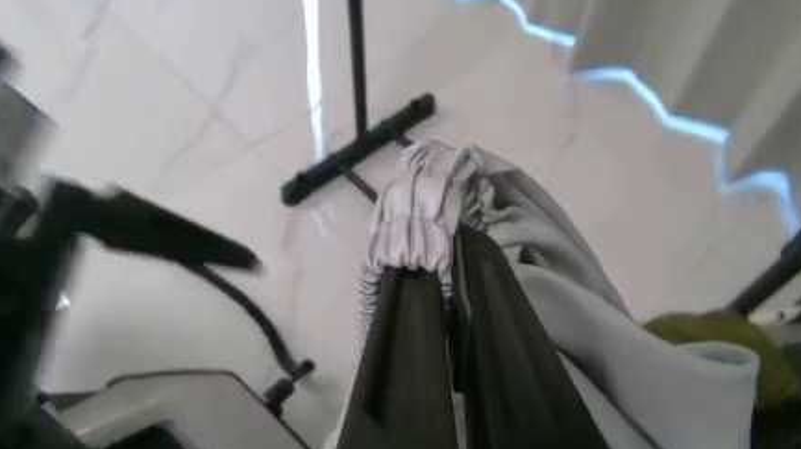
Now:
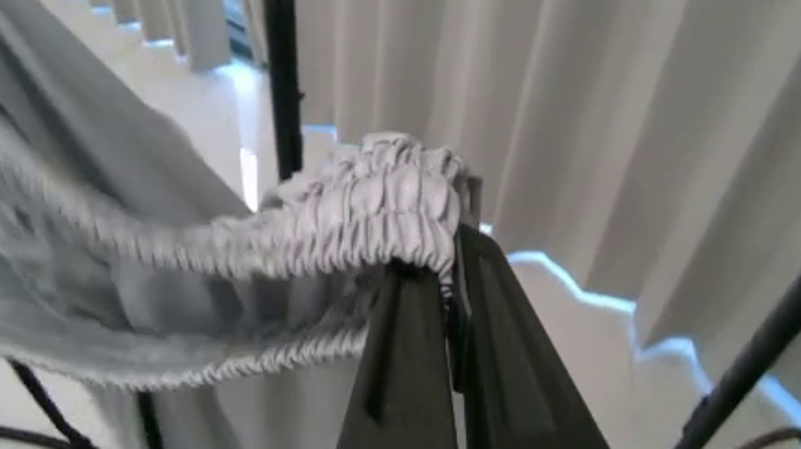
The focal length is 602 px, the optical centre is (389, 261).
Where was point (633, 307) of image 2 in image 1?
[724, 137]
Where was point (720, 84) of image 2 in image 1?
out of view
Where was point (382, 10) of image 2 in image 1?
out of view
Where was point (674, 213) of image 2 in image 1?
[796, 22]
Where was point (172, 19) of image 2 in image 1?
out of view
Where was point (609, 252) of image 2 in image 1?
[708, 70]
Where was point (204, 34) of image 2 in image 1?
out of view
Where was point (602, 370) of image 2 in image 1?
[681, 201]
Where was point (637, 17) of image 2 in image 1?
out of view
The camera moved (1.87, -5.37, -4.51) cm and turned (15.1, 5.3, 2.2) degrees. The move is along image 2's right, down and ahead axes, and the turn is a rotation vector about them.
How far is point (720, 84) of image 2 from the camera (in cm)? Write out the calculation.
Same point in image 1: out of view, so can't triangulate
Depth by eye ≈ 103.1 cm
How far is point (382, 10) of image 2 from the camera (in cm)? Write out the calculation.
Same point in image 1: out of view, so can't triangulate
Depth by eye ≈ 143.5 cm
